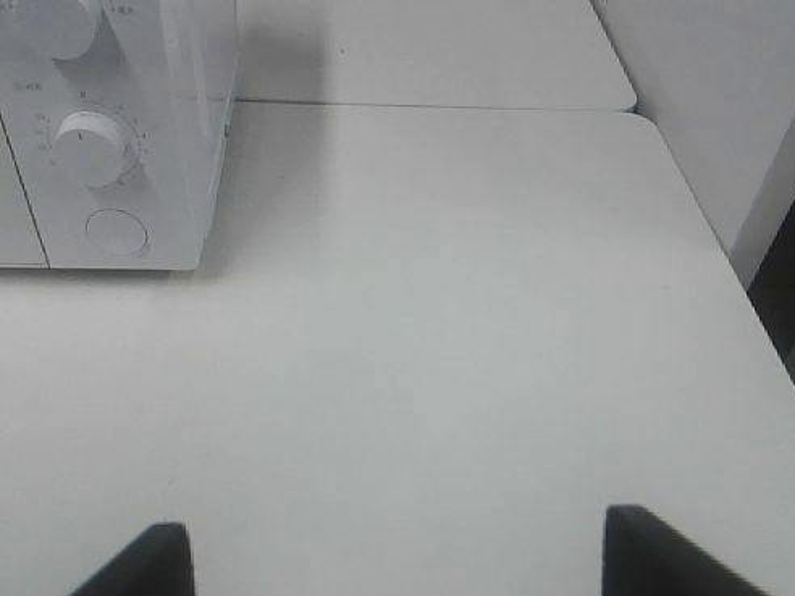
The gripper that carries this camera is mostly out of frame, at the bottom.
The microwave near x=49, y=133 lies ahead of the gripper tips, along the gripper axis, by 14in.
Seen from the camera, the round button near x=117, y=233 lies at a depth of 19in.
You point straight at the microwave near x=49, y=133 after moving 7in left and 1in up.
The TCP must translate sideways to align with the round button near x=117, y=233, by 6in left.
